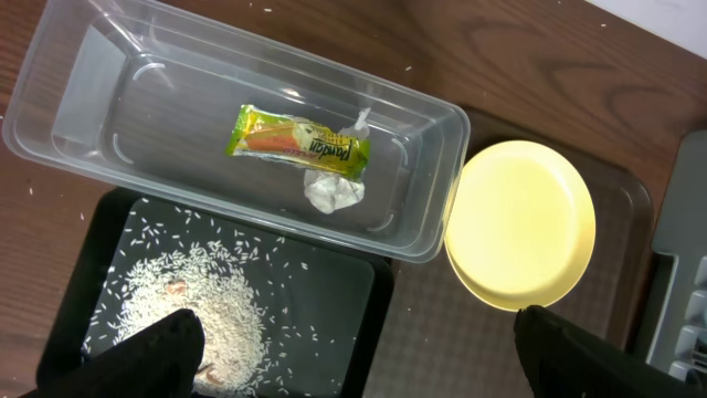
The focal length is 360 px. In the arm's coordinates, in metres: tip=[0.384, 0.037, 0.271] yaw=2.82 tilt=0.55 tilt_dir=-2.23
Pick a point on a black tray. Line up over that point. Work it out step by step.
Black tray: at (335, 296)
Where the gripper would land: (299, 249)
Gap right in the picture: about 0.038 m
Gap up in the picture: about -0.050 m
Picture right, in the arm's axes = (cos(yaw), sin(yaw)) = (cos(2.82), sin(2.82)) = (-0.949, 0.316)
Picture up, in the arm's axes = (-sin(yaw), cos(yaw)) = (-0.316, -0.949)
Move = gap right * picture right + gap up * picture up = 0.038 * (-0.949, 0.316) + (-0.050) * (-0.316, -0.949) = (-0.020, 0.059) m
Target = tip + move = (0.384, 0.037) + (-0.020, 0.059) = (0.364, 0.096) m
Length of the move = sqrt((-0.020)^2 + 0.059^2) = 0.062 m
Lined up to begin with (within 0.02 m)? 0.062 >= 0.02, so no
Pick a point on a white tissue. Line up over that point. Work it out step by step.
White tissue: at (333, 194)
Where the gripper would land: (299, 249)
Gap right in the picture: about 0.030 m
Gap up in the picture: about 0.055 m
Picture right, in the arm's axes = (cos(yaw), sin(yaw)) = (cos(2.82), sin(2.82)) = (-0.949, 0.316)
Picture up, in the arm's axes = (-sin(yaw), cos(yaw)) = (-0.316, -0.949)
Move = gap right * picture right + gap up * picture up = 0.030 * (-0.949, 0.316) + 0.055 * (-0.316, -0.949) = (-0.046, -0.043) m
Target = tip + move = (0.384, 0.037) + (-0.046, -0.043) = (0.338, -0.006) m
Length of the move = sqrt((-0.046)^2 + (-0.043)^2) = 0.063 m
Lined up to begin with (within 0.02 m)? 0.063 >= 0.02, so no
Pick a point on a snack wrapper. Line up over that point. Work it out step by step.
Snack wrapper: at (276, 137)
Where the gripper would land: (299, 249)
Gap right in the picture: about -0.025 m
Gap up in the picture: about 0.107 m
Picture right, in the arm's axes = (cos(yaw), sin(yaw)) = (cos(2.82), sin(2.82)) = (-0.949, 0.316)
Picture up, in the arm's axes = (-sin(yaw), cos(yaw)) = (-0.316, -0.949)
Move = gap right * picture right + gap up * picture up = -0.025 * (-0.949, 0.316) + 0.107 * (-0.316, -0.949) = (-0.010, -0.109) m
Target = tip + move = (0.384, 0.037) + (-0.010, -0.109) = (0.374, -0.072) m
Length of the move = sqrt((-0.010)^2 + (-0.109)^2) = 0.109 m
Lined up to begin with (within 0.02 m)? 0.109 >= 0.02, so no
